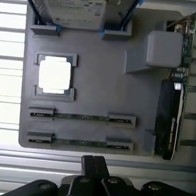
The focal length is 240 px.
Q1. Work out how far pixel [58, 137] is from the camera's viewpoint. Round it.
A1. About 34cm.

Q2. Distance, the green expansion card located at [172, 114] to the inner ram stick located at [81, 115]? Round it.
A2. About 12cm.

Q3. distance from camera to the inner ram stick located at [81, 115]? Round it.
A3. About 34cm.

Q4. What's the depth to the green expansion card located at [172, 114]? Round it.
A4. About 28cm.

